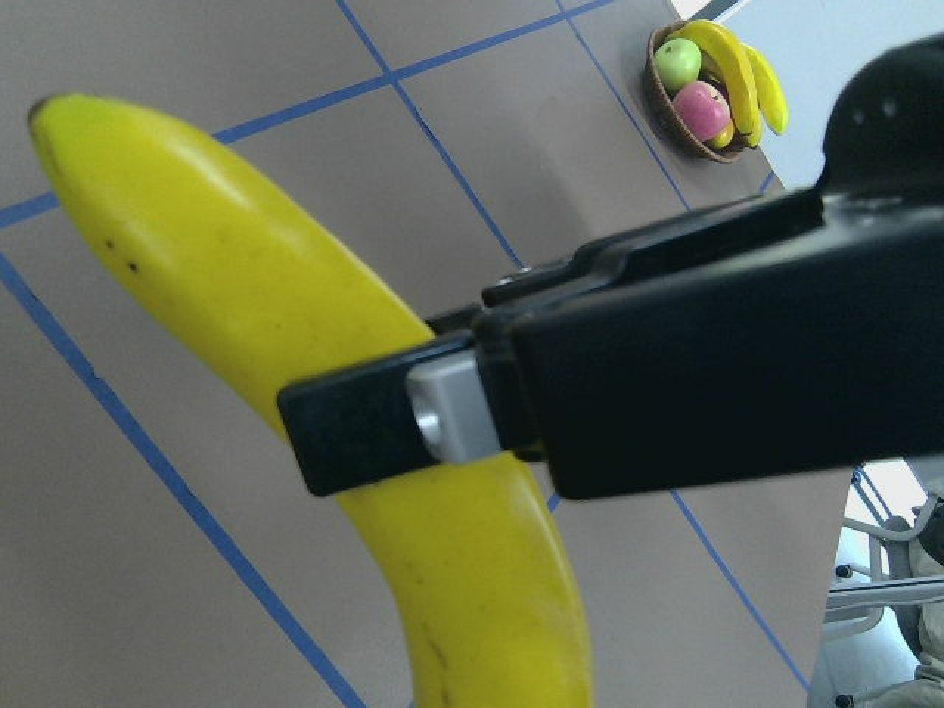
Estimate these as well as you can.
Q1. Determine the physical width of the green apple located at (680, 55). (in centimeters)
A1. roughly 6.5 centimeters

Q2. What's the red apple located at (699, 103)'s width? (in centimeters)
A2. I'd say 6.3 centimeters.

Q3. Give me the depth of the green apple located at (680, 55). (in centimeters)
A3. 98.6 centimeters.

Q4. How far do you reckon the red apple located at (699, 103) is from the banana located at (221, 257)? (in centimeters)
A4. About 98.8 centimeters apart.

